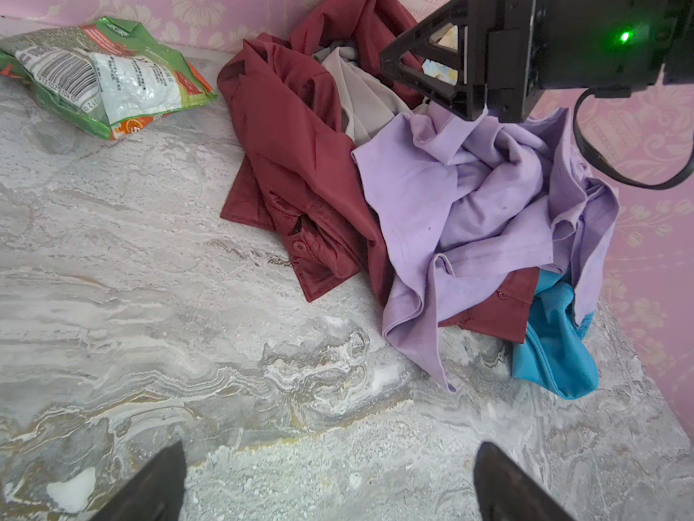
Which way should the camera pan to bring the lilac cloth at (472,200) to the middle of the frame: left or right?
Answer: right
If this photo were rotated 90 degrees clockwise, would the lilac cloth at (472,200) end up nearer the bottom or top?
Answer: bottom
